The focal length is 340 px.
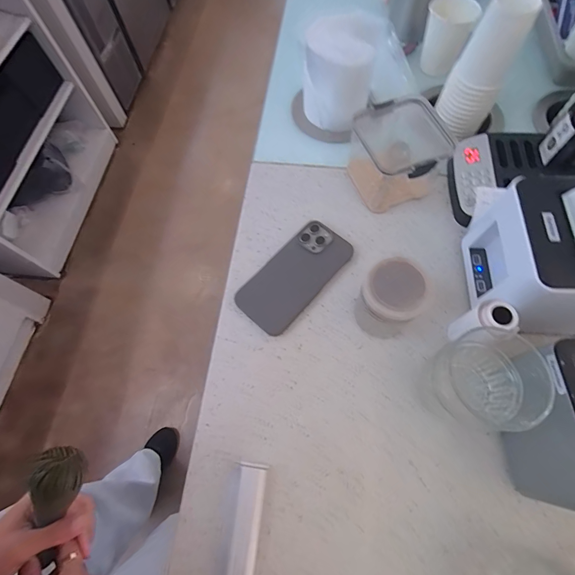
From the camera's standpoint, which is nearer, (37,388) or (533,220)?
(533,220)

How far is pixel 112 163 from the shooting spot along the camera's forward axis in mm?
1525

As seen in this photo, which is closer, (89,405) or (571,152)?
(571,152)

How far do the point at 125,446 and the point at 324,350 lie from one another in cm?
95.5

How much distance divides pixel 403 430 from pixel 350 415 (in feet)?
0.197

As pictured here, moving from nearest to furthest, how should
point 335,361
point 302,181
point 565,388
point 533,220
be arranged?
point 565,388 < point 533,220 < point 335,361 < point 302,181

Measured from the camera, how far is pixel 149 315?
1.286 metres

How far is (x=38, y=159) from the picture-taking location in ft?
4.012

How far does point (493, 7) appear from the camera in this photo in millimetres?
409

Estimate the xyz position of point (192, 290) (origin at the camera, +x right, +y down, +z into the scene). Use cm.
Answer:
(-36.8, 1.0, 132.7)

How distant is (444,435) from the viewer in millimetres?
376

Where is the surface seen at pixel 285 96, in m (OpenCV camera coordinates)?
(-0.004, -0.320, 0.563)

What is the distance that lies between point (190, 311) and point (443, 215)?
102.8cm

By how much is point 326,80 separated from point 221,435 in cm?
50.0

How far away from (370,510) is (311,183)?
42.0cm

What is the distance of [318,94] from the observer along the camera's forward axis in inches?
20.16

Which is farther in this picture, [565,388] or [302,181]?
[302,181]

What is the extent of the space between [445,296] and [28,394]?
52.55 inches

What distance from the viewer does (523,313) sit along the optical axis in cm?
34.2

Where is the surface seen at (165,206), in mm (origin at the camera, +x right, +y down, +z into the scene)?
(-521, -350, 1458)

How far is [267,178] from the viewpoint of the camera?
0.517 meters

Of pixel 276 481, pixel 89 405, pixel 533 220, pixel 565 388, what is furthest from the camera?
pixel 89 405

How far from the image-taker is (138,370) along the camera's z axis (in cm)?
121.4
